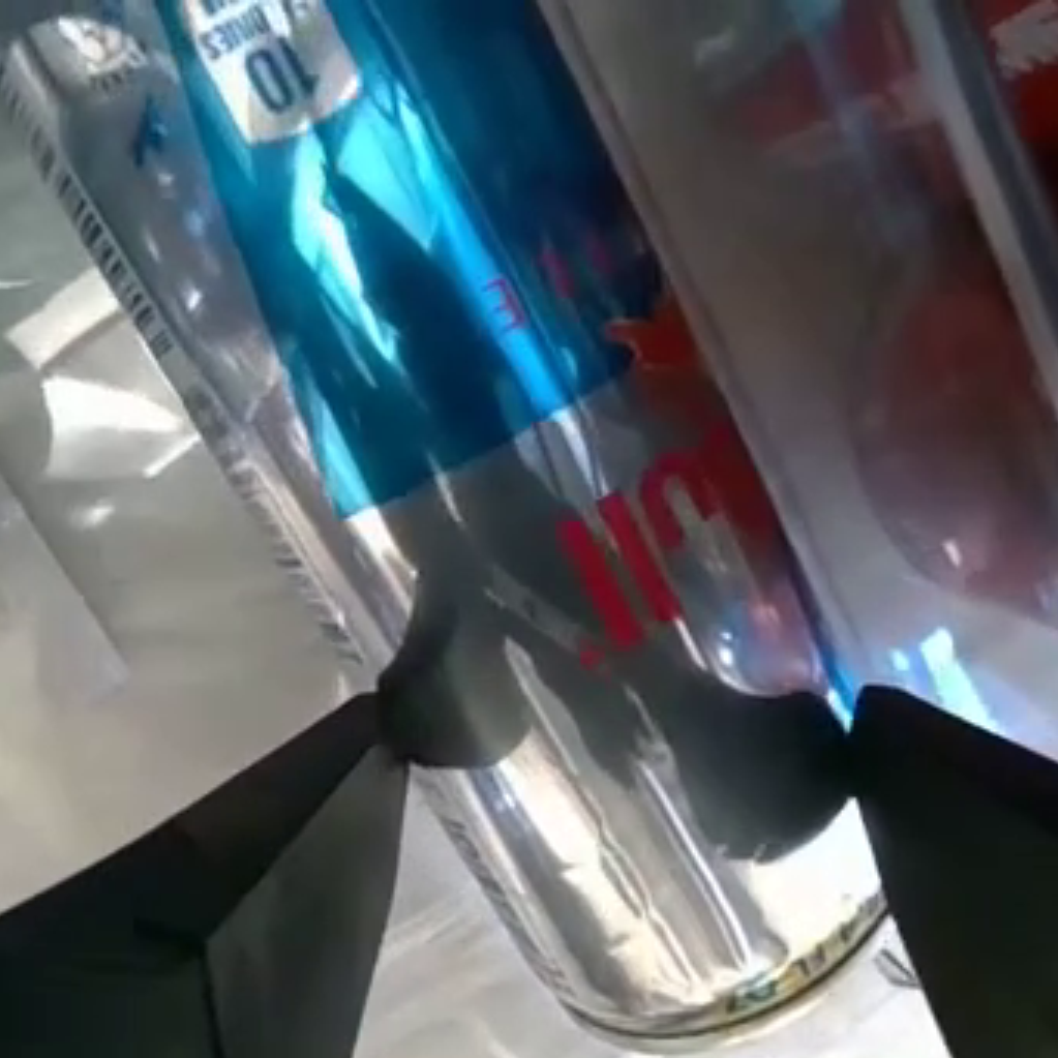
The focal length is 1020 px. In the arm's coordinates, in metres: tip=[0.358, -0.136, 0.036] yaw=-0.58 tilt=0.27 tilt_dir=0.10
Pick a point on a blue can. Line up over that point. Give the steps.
Blue can: at (563, 529)
Spot straight below the gripper: (646, 734)
Error right in the image ≈ -0.013 m
Error up in the image ≈ 0.025 m
Image right, in the arm's axes = (cos(yaw), sin(yaw)) = (cos(-0.58), sin(-0.58)) = (0.836, -0.548)
Image up, in the arm's axes = (-sin(yaw), cos(yaw)) = (0.548, 0.836)
Move = error right * image right + error up * image up = -0.013 * (0.836, -0.548) + 0.025 * (0.548, 0.836) = (0.003, 0.028) m
Target = tip + move = (0.358, -0.136) + (0.003, 0.028) = (0.361, -0.108) m
Distance to move = sqrt(0.003^2 + 0.028^2) = 0.028 m
Already lined up (within 0.02 m)? 0.028 >= 0.02, so no
